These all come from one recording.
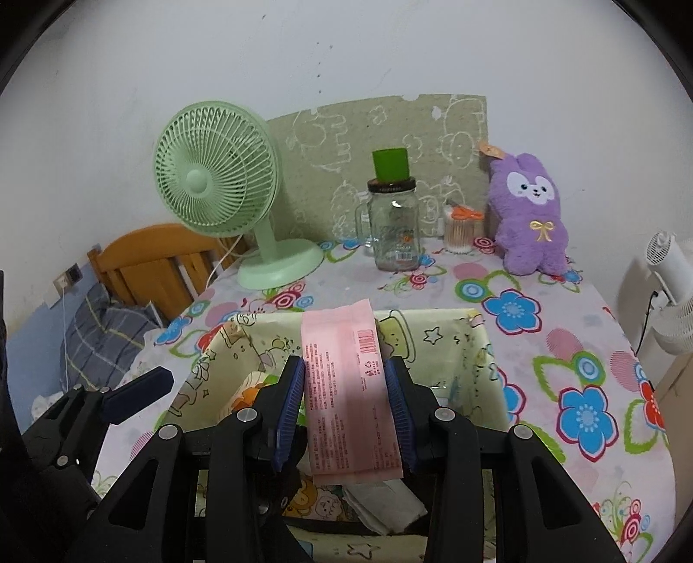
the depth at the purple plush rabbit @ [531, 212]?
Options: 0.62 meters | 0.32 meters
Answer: 0.32 meters
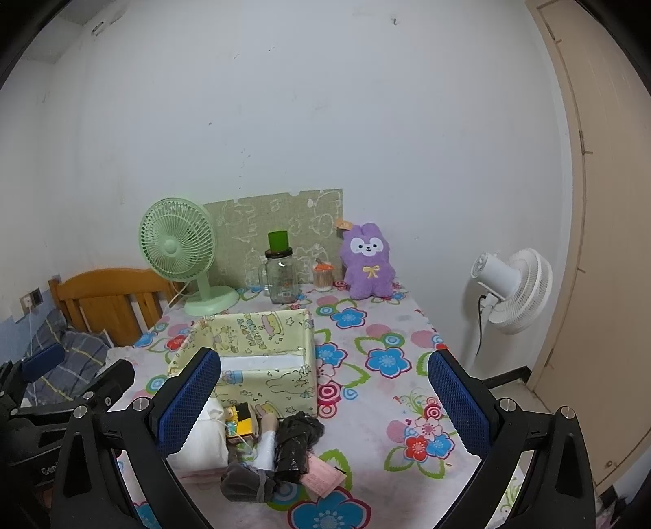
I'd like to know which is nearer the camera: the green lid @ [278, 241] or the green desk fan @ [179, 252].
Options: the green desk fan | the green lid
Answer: the green desk fan
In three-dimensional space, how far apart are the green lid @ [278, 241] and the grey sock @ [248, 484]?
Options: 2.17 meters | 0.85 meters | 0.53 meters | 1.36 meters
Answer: 0.53 meters
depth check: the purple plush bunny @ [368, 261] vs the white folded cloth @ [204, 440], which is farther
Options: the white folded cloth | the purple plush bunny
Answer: the purple plush bunny
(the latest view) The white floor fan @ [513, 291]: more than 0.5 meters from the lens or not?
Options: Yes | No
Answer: Yes
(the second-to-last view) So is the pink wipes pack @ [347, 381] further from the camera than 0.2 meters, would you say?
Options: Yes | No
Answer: No
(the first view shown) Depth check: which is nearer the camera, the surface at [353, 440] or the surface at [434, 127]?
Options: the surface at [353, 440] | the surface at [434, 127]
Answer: the surface at [353, 440]
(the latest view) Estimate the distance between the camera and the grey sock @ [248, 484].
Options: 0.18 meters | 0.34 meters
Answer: 0.18 meters
